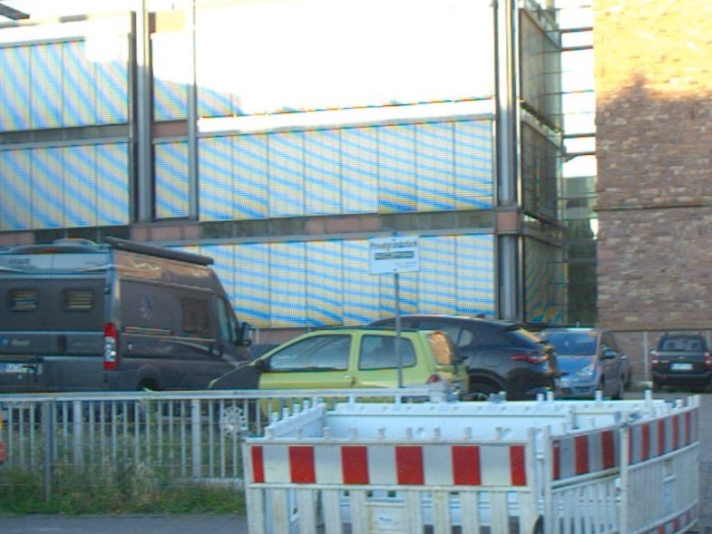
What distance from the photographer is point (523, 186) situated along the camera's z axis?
52.0m

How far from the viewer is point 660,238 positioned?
49.7 metres

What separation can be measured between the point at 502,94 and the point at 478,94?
863mm

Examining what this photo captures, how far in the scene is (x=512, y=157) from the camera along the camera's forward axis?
170 feet

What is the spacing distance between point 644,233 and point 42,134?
76.9 feet

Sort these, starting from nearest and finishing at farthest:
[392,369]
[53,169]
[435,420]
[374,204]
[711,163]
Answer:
[435,420]
[392,369]
[711,163]
[374,204]
[53,169]

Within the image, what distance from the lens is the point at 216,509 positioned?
14382mm

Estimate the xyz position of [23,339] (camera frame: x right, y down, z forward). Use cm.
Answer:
(-447, 93, 1970)

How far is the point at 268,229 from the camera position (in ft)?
177

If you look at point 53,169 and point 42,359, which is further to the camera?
point 53,169

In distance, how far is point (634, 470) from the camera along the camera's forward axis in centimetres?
995

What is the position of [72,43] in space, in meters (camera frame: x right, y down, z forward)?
(-10.87, -8.14, 56.61)

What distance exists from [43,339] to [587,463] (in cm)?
1144

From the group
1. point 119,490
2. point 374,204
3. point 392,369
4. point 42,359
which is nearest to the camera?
point 119,490

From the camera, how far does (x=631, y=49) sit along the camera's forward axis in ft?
165

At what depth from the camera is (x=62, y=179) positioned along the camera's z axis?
5651 centimetres

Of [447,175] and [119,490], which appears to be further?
[447,175]

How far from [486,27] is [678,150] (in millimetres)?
7874

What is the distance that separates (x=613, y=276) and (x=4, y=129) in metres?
24.2

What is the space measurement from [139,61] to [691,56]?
67.4ft

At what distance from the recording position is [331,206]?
53.1 m

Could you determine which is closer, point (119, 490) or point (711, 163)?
point (119, 490)

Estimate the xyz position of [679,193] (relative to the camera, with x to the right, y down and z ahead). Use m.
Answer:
(10.95, -2.35, 49.66)
